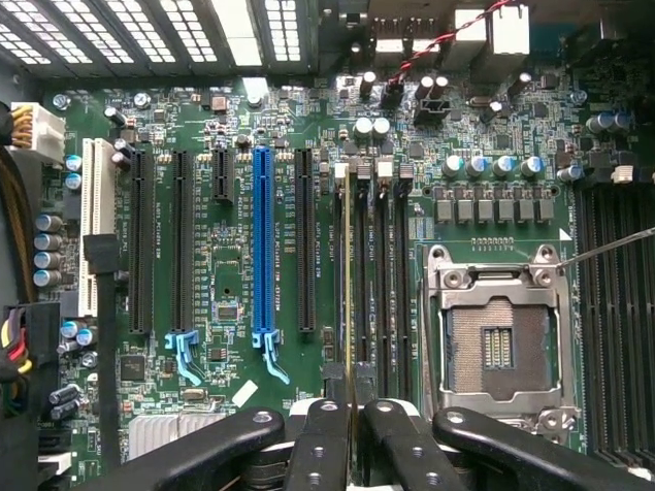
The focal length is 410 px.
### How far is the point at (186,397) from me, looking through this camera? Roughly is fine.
20 cm

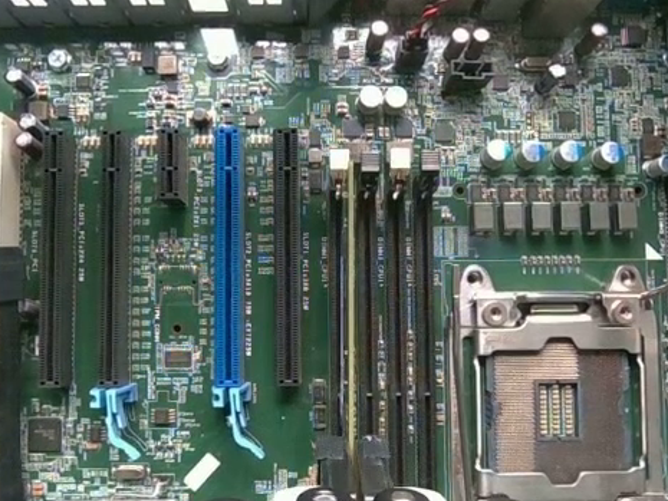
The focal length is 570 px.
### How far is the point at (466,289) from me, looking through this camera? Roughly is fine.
21 cm

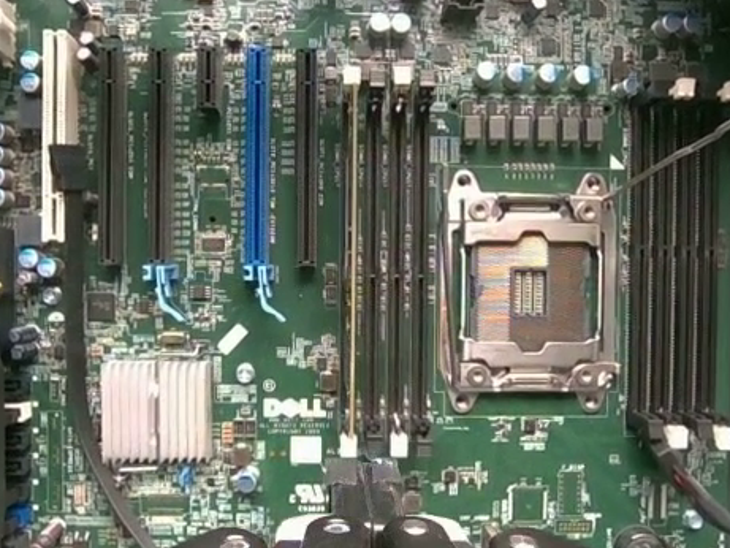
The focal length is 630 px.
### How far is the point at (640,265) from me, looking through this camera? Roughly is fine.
28 cm

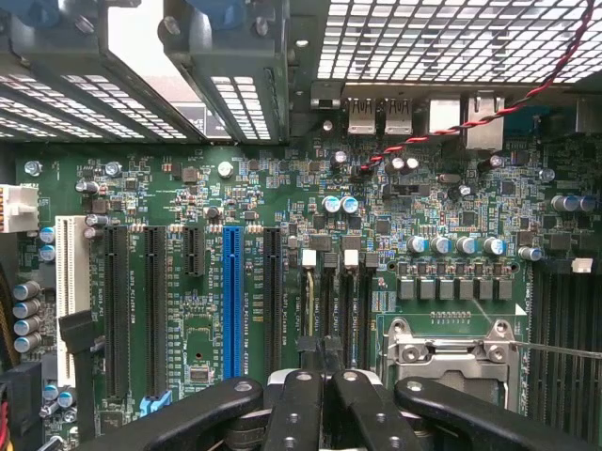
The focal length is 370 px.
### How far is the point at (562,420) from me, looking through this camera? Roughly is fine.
20 cm

